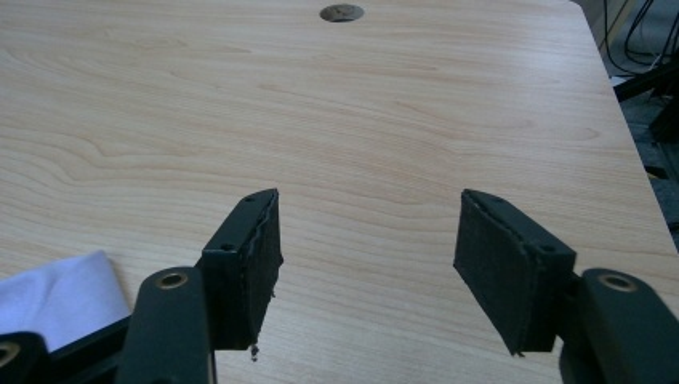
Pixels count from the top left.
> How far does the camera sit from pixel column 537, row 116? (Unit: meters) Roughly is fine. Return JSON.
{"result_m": 0.25}
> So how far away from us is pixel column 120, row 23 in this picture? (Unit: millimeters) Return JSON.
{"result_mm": 393}
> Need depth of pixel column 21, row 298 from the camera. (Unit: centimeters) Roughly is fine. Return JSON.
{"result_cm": 17}
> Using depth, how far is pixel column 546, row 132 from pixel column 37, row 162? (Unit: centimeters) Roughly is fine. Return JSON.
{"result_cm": 35}
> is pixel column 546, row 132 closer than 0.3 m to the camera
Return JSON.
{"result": true}
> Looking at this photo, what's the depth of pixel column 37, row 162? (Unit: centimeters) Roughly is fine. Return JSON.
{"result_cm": 24}
